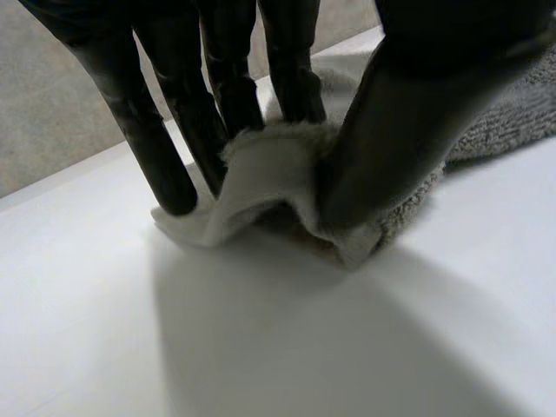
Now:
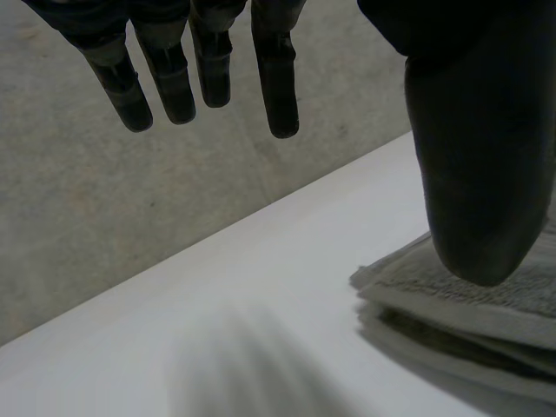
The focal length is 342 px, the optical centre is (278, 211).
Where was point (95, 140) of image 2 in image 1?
out of view
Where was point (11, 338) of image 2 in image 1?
[5, 193]
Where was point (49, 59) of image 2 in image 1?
out of view
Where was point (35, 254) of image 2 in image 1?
[15, 109]
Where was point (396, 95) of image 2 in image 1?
out of view
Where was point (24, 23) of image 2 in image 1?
out of view
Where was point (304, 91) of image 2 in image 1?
out of view
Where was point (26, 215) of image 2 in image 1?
out of view
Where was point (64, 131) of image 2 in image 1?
out of view
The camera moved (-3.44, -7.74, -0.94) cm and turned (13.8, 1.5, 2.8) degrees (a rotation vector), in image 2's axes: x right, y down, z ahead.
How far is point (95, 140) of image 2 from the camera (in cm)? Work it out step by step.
Match in image 1: out of view, so can't triangulate
Depth ≈ 55.6 cm
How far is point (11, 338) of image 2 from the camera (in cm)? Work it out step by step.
Match in image 1: (5, 193)
Lens distortion: small
With the camera's turn undone = (5, 193) rotated by (-13.8, -1.5, -2.8) degrees = (-15, 291)
Disparity in y = 291 - 338 = -47 px
Pixels from centre = 291 - 211 = 80 px
Depth = (focal length · move down - pixels from centre · move ahead) / disparity = (342 · (-7.74) - 80 · (-0.94)) / (-47) = (-2647.08 - (-75.2)) / (-47) = -2571.88 / (-47) = 54.7 cm
